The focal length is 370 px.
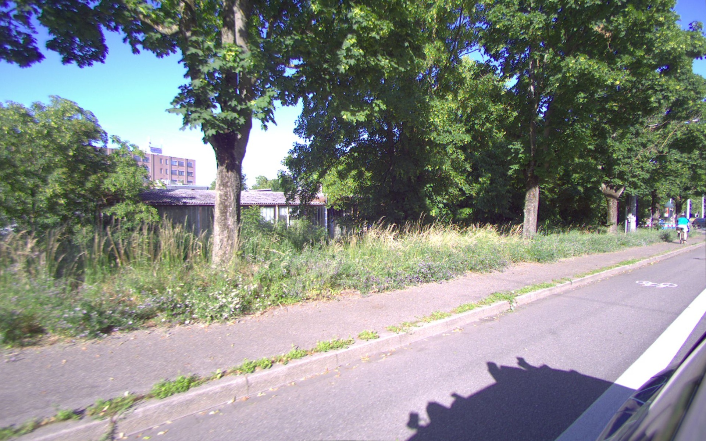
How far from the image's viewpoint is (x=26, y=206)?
68.3 feet

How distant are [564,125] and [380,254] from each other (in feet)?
28.5

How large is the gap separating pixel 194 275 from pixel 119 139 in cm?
2110

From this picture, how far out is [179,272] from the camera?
18.7 ft

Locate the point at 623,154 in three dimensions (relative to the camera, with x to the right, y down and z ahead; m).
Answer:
(14.47, -3.12, 19.20)

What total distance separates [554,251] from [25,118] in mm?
25246

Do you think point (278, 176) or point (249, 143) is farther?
point (278, 176)

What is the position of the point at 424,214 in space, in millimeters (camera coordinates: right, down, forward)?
(3138, -61, 14931)

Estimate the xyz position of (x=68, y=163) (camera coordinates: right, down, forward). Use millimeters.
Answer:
(-16185, -2953, 21159)

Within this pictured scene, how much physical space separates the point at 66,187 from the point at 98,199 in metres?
3.21

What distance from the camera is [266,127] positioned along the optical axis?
5715 mm

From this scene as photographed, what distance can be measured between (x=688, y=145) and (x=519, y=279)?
1895cm

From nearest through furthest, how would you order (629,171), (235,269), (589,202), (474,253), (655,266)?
(235,269)
(474,253)
(655,266)
(629,171)
(589,202)

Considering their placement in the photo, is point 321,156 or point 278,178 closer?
point 321,156

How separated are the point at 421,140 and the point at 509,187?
12065mm

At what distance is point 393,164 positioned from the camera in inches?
624

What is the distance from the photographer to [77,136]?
21.2 meters

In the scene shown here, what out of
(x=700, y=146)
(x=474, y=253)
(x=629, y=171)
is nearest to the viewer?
(x=474, y=253)

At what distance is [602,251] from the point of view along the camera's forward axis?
568 inches

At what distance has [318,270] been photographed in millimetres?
6612

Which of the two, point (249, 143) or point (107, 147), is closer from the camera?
point (249, 143)

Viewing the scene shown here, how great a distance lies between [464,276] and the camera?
26.5 feet

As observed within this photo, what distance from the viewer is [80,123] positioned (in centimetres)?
2094
